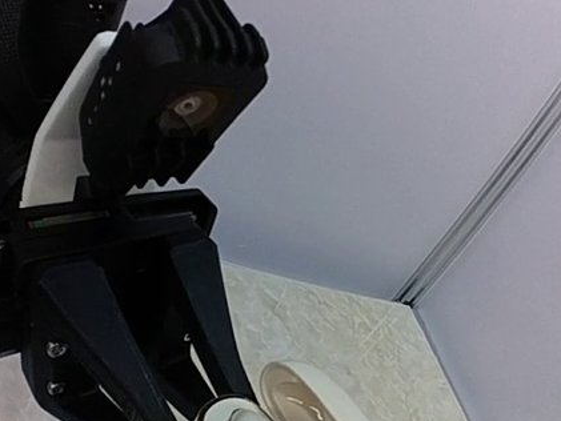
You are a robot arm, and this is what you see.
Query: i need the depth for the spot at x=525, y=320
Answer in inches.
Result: It's roughly 23.5 in from the lens.
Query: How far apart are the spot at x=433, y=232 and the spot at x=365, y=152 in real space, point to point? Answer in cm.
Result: It's about 22.9 cm.
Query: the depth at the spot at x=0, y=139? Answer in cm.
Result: Roughly 18.5 cm.
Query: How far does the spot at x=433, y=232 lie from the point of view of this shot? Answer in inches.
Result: I'd estimate 30.6 in.
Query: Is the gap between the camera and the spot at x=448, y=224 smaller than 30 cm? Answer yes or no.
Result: no
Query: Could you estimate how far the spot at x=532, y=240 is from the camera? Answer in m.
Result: Estimated at 0.630 m.
